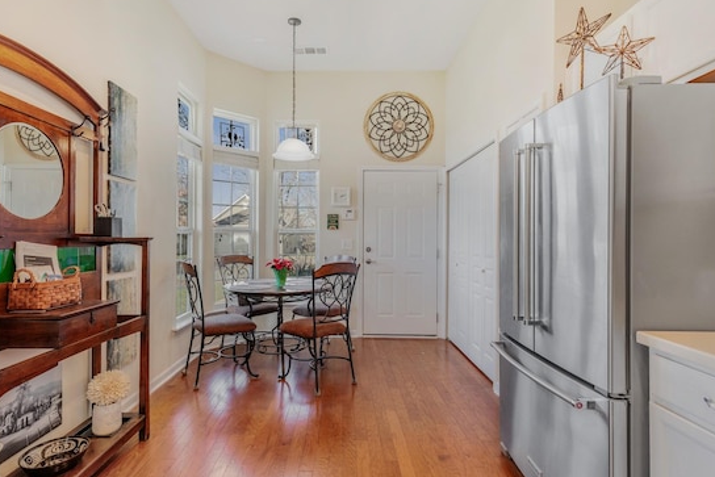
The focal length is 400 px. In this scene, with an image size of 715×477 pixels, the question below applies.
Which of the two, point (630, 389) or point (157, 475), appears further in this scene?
point (157, 475)

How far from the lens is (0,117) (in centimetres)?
163

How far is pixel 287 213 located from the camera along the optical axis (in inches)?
193

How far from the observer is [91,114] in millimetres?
2255

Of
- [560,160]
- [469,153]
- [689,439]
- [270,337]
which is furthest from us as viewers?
[270,337]

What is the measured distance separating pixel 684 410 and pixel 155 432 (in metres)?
2.63

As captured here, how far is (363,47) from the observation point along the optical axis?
13.9 feet

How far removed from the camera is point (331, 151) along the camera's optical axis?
4.84m

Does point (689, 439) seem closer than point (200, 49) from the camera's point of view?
Yes

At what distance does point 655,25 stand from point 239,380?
3.46 m

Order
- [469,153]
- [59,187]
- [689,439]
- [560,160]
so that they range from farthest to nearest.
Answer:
[469,153] → [59,187] → [560,160] → [689,439]

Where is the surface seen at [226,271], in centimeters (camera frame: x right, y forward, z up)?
(-144, 430, -36)

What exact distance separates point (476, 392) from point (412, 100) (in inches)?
133

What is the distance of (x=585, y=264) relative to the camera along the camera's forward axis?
1.54 metres

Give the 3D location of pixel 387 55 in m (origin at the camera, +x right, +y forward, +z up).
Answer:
(0.32, 4.45, 2.03)

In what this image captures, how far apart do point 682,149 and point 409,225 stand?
11.3 feet

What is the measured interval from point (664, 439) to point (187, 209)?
389 centimetres

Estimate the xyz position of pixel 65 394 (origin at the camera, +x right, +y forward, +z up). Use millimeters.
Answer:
(-1609, 2110, -859)

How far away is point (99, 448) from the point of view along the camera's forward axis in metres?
1.95

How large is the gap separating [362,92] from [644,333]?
13.6ft

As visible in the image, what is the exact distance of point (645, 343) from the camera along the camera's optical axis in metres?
1.40

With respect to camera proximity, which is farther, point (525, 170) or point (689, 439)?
point (525, 170)

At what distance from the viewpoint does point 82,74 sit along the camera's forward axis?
224 centimetres
